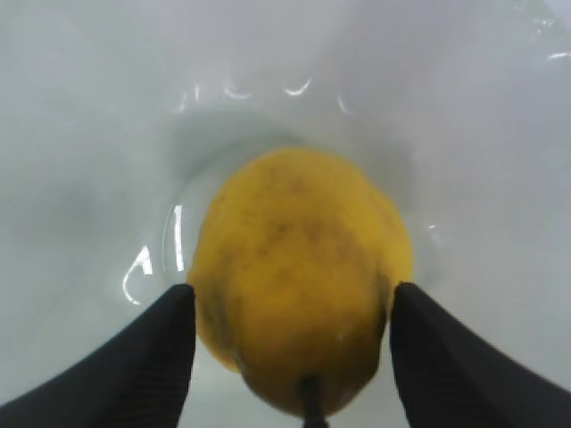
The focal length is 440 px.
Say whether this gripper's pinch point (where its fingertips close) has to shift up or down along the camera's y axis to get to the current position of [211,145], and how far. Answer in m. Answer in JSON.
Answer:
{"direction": "up", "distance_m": 0.053}

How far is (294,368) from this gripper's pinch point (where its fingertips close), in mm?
22

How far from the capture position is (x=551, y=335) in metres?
0.192

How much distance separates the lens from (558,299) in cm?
19.3

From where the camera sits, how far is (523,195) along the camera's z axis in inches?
7.49

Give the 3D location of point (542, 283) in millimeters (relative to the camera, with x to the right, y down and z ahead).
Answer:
(111, 37, 192)

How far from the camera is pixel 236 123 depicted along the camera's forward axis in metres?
0.174

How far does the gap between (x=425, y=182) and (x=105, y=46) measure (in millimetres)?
131

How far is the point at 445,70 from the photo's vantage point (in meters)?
0.173

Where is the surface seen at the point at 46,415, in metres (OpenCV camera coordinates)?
(-0.034, 0.031, 0.063)

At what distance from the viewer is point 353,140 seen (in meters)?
0.182

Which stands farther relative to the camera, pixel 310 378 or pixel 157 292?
pixel 157 292

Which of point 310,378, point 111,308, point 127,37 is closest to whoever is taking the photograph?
point 310,378

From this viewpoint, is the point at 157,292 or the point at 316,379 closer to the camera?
the point at 316,379

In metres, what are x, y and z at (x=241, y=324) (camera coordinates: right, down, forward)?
(-0.011, 0.030, 0.106)

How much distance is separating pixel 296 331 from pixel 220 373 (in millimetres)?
92

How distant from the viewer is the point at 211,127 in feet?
0.565

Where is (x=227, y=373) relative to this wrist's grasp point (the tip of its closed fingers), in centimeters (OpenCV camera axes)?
(-2.6, 3.9, 5.9)

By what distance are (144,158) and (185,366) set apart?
0.088 meters

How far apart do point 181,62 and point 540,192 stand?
0.519 feet

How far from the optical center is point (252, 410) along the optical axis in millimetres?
179

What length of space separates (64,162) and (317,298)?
10.7cm

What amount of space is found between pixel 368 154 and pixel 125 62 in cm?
9.9

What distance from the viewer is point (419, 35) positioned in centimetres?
16.5

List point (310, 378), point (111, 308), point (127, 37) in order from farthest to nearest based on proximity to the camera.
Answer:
point (111, 308)
point (127, 37)
point (310, 378)

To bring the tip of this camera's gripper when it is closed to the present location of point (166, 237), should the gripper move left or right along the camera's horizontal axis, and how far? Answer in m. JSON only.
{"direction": "left", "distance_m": 0.050}
